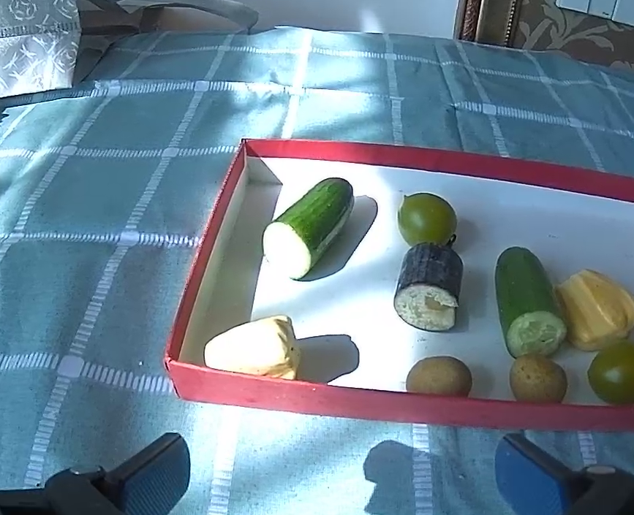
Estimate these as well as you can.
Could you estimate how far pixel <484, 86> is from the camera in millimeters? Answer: 520
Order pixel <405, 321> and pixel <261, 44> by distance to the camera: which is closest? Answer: pixel <405, 321>
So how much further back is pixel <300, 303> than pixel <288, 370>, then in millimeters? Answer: 60
